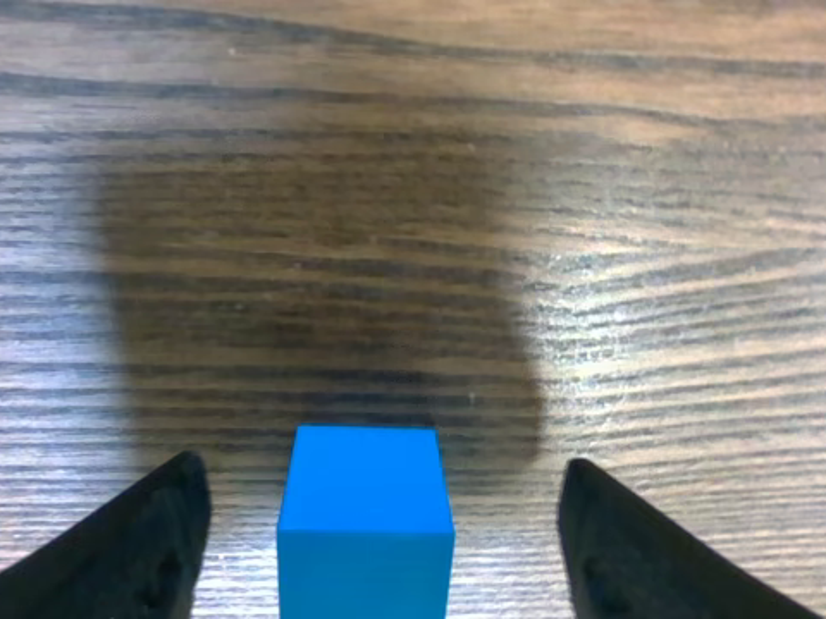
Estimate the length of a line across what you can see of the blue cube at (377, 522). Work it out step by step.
Actual span ~ 2.5 cm
Edge pixels: (279, 522), (451, 522)
Apparent span = 451 - 279 = 172 px
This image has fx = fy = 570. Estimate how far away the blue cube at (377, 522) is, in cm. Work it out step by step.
Distance from the camera = focal length * actual span / apparent span = 570 * 2.5 / 172 = 8.3 cm
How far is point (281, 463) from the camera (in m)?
0.105
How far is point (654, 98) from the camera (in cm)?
8.5
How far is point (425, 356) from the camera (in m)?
0.098
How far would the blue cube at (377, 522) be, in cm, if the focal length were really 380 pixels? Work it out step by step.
Distance from the camera = focal length * actual span / apparent span = 380 * 2.5 / 172 = 5.5 cm
